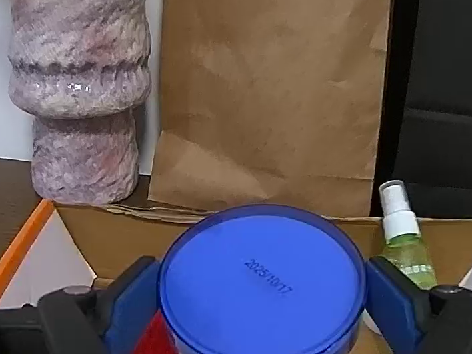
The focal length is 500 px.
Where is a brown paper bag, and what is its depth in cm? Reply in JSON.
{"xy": [276, 13], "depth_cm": 41.3}
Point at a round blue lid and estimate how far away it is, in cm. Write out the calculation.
Location: (261, 287)
Endpoints: (160, 291), (365, 291)
Span in pixels = 365 - 160 = 205 px
True span ~ 6.0 cm
Distance = focal length * true span / span in pixels = 500 * 6.0 / 205 = 14.6 cm
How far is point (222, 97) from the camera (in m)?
0.442
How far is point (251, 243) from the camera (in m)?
0.155
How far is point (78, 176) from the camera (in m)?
0.427
